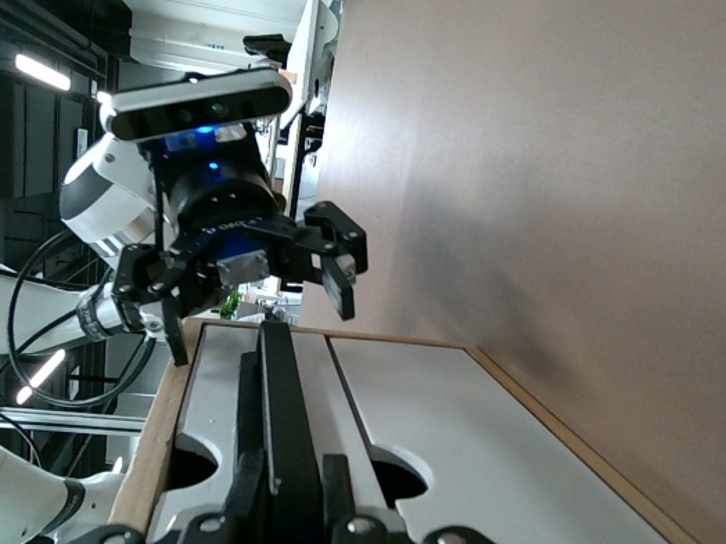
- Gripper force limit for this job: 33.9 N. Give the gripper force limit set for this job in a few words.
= 33.9 N
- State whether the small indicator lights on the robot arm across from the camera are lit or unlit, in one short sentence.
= The indicator lights are lit.
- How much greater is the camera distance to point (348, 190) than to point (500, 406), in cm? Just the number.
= 64.7
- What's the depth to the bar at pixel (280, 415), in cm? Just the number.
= 16.8
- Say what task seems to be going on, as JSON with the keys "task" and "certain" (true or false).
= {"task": "robot arm working at a wood-edged cabinet, possibly to open or close it", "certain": false}
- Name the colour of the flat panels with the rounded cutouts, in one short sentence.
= The panels are white.
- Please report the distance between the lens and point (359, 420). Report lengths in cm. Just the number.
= 24.0
